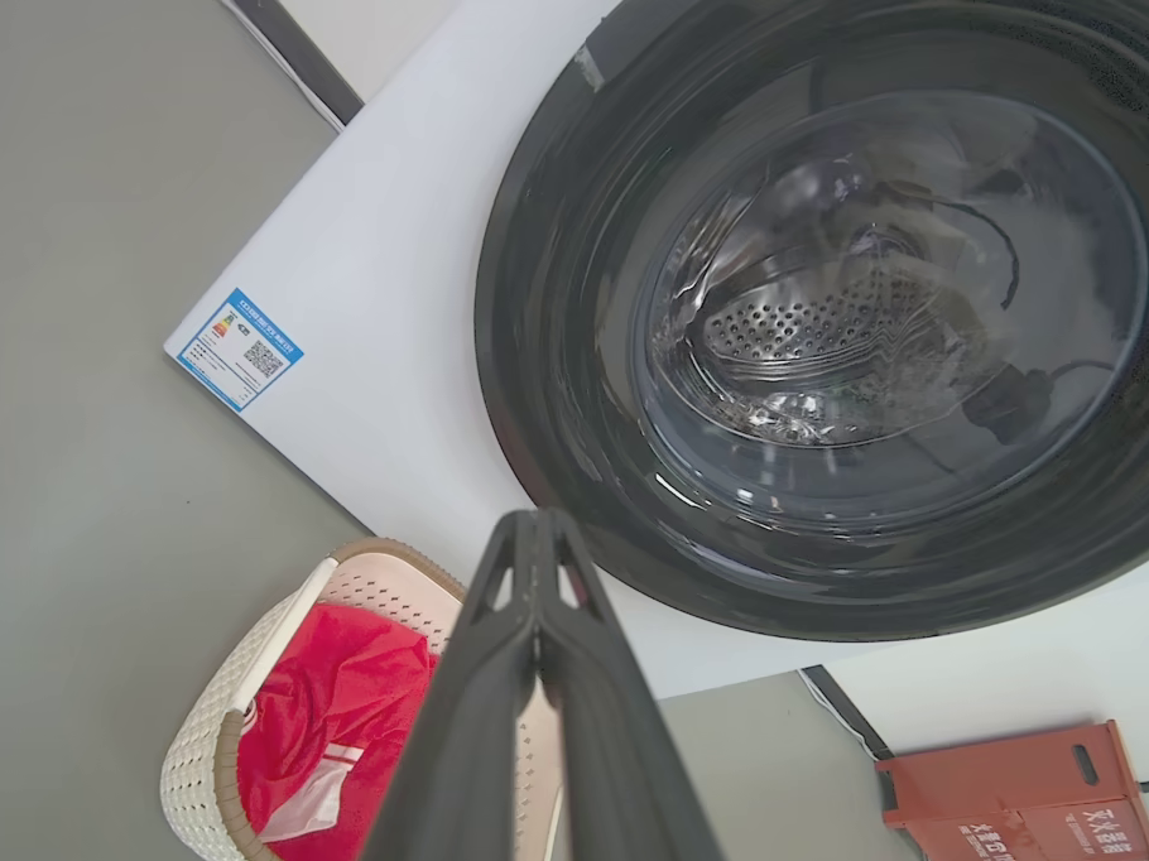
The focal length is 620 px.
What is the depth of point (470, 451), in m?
0.498
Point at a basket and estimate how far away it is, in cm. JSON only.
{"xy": [211, 769], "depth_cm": 30.5}
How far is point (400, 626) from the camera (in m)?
0.488
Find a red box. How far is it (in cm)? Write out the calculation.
Location: (1024, 797)
Edges: (902, 829), (1139, 792)
Size in pixels = √((1139 - 902)² + (829 - 792)²) = 240 px
Physical size ≈ 43.1 cm
Depth = focal length × physical size / size in pixels = 620 × 43.1 / 240 = 111.3 cm
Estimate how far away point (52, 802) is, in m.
0.356
